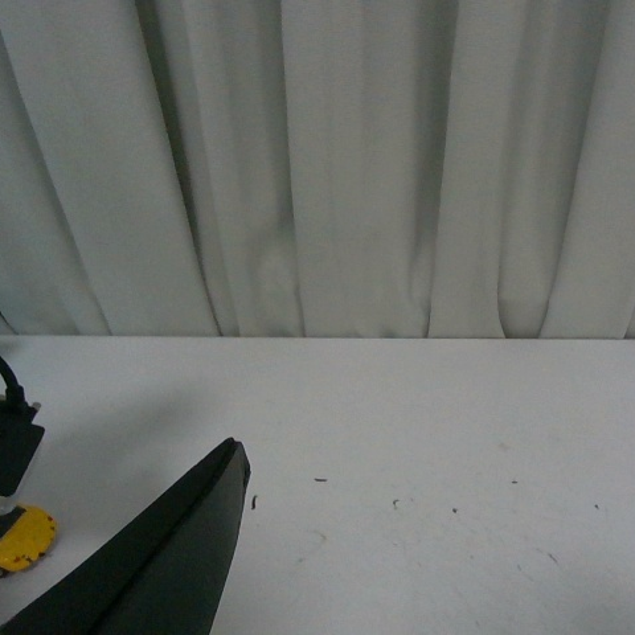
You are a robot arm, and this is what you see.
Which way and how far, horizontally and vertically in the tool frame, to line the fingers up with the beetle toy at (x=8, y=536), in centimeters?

26.2 cm to the left, 22.3 cm down

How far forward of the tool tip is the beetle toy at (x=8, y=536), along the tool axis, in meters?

around 0.150 m

